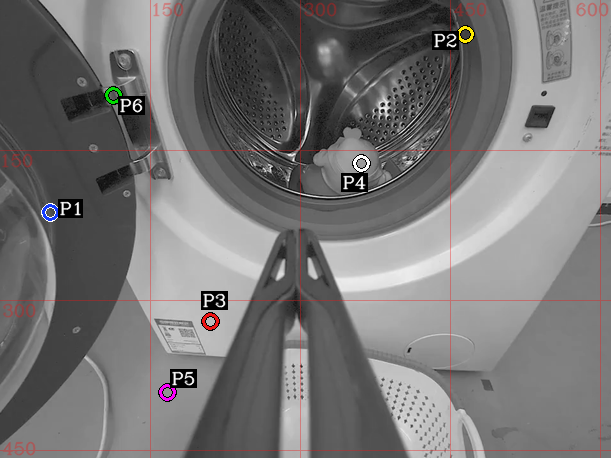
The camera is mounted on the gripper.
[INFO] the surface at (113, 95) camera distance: 11 inches
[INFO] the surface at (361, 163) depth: 20 inches
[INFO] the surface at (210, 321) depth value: 21 inches
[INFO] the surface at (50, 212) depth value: 11 inches
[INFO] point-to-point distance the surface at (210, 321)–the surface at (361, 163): 14 inches
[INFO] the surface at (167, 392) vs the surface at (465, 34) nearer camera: the surface at (465, 34)
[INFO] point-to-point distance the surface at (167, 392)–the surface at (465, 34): 28 inches
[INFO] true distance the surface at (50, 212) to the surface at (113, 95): 5 inches
